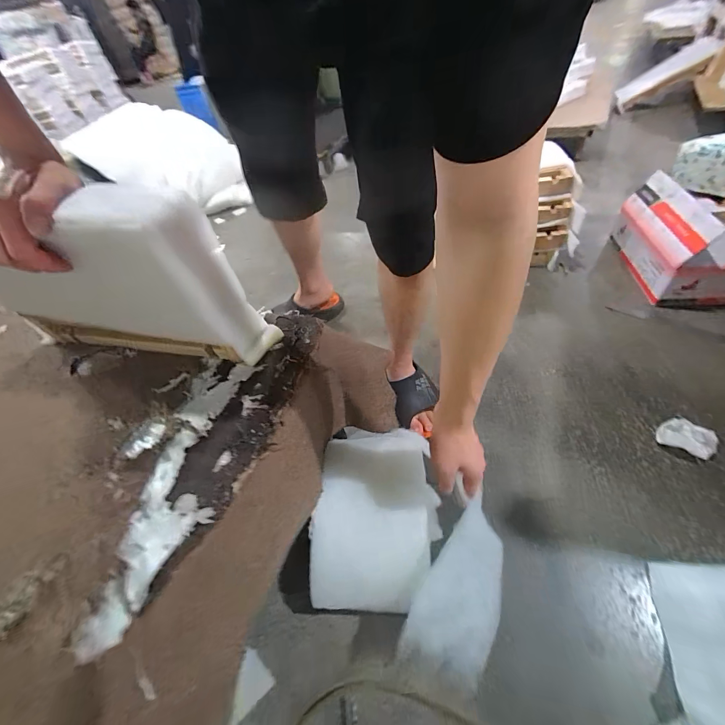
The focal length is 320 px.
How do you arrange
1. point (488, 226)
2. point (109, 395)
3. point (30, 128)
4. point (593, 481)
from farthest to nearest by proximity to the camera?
1. point (593, 481)
2. point (109, 395)
3. point (30, 128)
4. point (488, 226)

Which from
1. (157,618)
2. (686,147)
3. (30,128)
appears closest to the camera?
(157,618)

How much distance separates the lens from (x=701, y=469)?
1.994 ft

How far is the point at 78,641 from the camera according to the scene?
0.256m

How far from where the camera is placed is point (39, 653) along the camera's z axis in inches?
9.99

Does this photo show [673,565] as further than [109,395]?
Yes

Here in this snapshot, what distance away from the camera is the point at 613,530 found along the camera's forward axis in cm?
56.1

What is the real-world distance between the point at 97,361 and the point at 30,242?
0.727ft

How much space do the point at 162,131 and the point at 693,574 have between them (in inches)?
91.44

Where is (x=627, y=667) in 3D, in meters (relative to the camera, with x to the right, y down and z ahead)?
(0.371, 0.426, 0.453)

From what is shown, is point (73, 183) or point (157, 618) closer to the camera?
point (157, 618)

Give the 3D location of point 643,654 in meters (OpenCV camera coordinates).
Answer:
(0.396, 0.412, 0.457)

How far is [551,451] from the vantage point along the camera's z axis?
65.9cm

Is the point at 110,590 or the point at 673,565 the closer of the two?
the point at 110,590

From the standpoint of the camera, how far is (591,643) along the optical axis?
477 millimetres

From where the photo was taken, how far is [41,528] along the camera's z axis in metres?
0.325

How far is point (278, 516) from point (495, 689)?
404mm

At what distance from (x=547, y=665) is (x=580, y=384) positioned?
21.06 inches

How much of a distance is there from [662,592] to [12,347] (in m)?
1.126

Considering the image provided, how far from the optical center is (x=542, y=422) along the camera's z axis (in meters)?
0.706

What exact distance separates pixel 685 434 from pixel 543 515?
0.323m

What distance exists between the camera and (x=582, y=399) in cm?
72.6

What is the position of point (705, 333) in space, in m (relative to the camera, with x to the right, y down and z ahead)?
(0.853, -0.073, 0.805)
